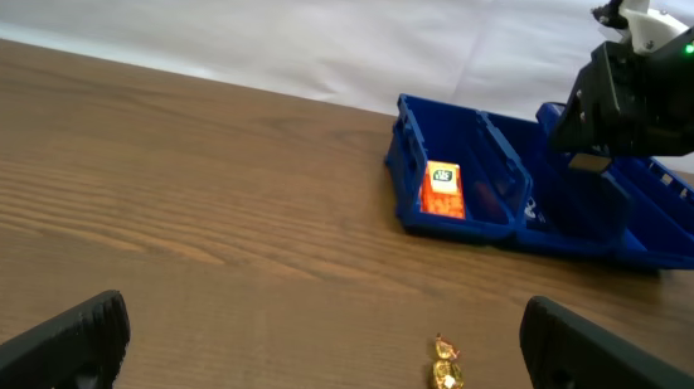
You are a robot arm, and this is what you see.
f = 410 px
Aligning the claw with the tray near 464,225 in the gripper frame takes 0.119 m right and 0.138 m down.
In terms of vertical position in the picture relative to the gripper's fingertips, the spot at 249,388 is further down.
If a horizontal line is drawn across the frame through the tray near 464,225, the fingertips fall below it.
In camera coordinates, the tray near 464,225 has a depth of 0.373 m.
